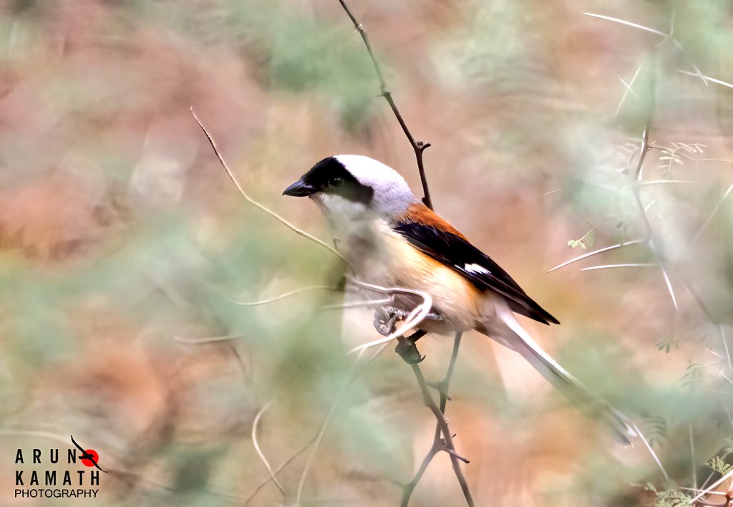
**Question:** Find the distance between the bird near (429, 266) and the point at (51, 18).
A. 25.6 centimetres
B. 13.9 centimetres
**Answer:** A

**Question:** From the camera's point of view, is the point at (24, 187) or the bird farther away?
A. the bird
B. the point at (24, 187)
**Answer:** B

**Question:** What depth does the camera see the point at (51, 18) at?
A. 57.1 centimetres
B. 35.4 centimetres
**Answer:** A

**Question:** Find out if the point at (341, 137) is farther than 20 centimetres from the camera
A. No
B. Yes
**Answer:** B

